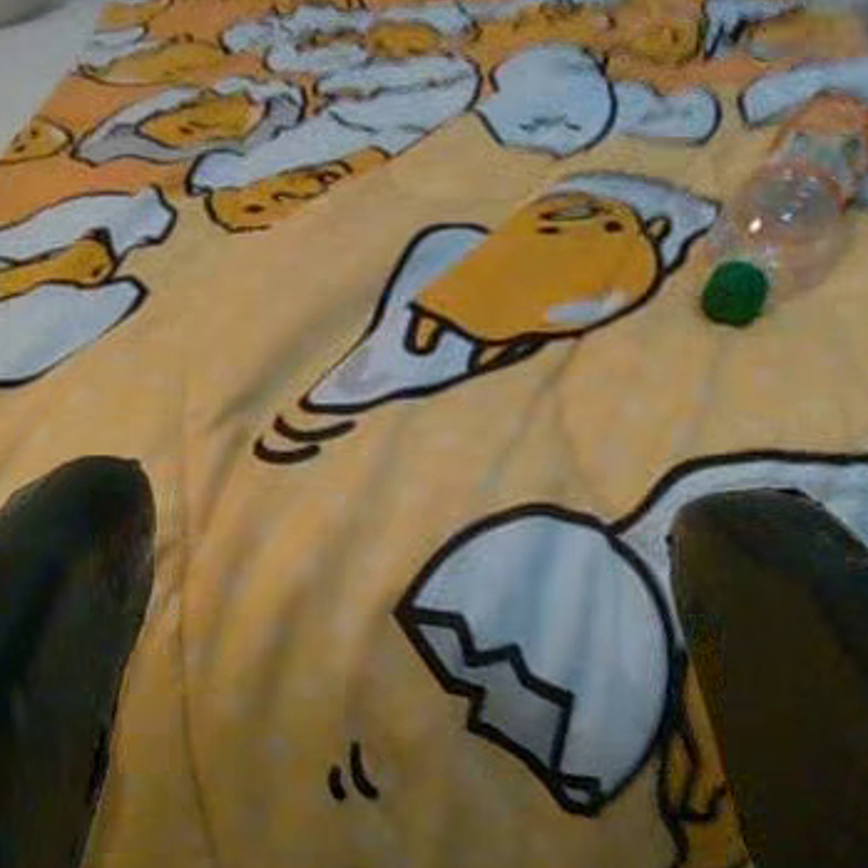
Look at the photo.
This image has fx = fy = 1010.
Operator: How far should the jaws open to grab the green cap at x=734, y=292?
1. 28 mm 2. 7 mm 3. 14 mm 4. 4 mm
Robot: 1. 28 mm
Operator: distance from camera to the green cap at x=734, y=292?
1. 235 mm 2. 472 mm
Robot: 2. 472 mm
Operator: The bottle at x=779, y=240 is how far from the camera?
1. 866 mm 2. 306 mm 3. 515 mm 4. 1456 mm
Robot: 3. 515 mm
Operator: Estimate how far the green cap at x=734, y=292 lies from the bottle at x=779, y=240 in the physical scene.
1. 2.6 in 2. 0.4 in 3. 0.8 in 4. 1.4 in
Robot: 1. 2.6 in
